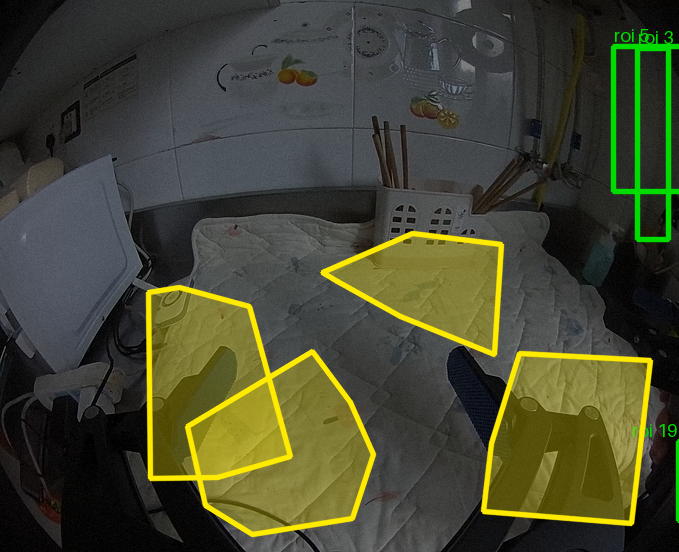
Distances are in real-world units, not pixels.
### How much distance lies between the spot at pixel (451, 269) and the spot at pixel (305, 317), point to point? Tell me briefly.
Roughly 269 millimetres.

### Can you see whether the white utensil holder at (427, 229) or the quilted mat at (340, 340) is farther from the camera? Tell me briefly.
the white utensil holder

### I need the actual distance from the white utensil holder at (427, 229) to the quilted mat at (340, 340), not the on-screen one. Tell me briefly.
Approximately 223 millimetres.

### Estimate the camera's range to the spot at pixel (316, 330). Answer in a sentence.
The depth is 319 millimetres.

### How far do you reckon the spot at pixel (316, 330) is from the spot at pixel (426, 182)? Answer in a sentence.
They're about 302 millimetres apart.

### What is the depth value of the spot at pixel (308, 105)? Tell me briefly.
366 millimetres, roughly.

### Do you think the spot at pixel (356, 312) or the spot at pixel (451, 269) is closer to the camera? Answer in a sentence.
I'd say the spot at pixel (356, 312).

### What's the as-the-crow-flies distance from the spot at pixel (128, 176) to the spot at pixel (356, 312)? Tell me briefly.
About 525 millimetres, straight-line.

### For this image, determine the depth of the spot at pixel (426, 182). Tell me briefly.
About 413 millimetres from the camera.

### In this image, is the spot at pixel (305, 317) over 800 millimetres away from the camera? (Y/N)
N

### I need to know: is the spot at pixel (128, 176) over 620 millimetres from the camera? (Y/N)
N

